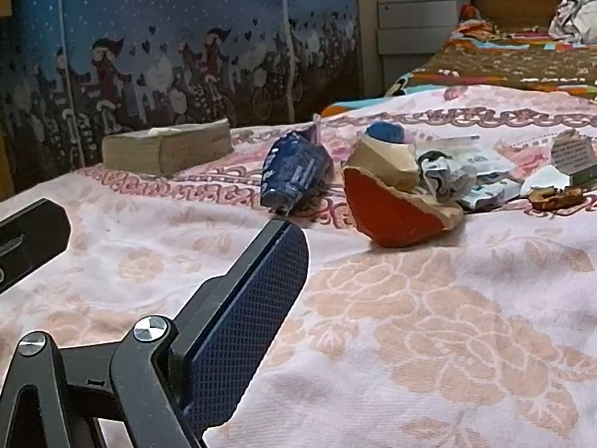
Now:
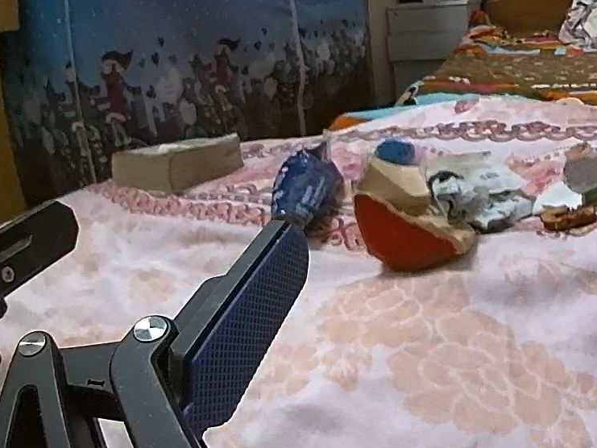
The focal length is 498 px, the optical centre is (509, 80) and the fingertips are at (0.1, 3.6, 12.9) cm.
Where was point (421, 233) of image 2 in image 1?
[410, 208]
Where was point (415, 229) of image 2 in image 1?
[403, 204]
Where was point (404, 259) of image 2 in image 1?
[393, 235]
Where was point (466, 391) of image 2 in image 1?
[452, 362]
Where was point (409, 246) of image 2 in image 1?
[397, 222]
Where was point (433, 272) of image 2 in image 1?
[421, 248]
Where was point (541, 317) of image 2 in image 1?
[528, 293]
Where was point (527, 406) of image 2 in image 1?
[514, 378]
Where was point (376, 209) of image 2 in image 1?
[365, 184]
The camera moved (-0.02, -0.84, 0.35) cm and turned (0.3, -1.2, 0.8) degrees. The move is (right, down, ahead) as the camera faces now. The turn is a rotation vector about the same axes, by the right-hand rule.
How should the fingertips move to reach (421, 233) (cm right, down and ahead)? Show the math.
In image 1: (410, 208)
Lens distortion: too large to triangulate
Estimated depth ≈ 21.0 cm
Right of the camera ≈ -3.9 cm
Down from the camera ≈ 6.7 cm
Offset = (right, down, depth) - fingertips = (-3.9, 6.7, 21.0) - (0.1, 3.6, 12.9) = (-4.0, 3.1, 8.1) cm
Between the fingers? no
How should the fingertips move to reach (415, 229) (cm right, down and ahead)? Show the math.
In image 1: (403, 204)
Lens distortion: too large to triangulate
Estimated depth ≈ 21.0 cm
Right of the camera ≈ -4.1 cm
Down from the camera ≈ 6.6 cm
Offset = (right, down, depth) - fingertips = (-4.1, 6.6, 21.0) - (0.1, 3.6, 12.9) = (-4.2, 3.0, 8.1) cm
Between the fingers? no
